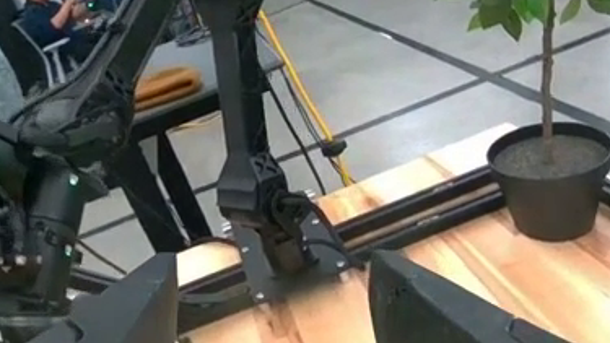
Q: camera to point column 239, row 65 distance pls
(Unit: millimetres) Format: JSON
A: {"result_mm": 580}
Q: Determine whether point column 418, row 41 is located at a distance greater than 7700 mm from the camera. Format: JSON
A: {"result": false}
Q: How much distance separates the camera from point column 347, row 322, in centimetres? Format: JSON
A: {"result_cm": 60.8}
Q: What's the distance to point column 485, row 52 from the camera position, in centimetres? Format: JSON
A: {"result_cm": 335.8}
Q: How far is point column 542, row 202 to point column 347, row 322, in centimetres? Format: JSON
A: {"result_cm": 24.5}
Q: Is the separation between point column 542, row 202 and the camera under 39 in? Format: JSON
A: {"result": true}
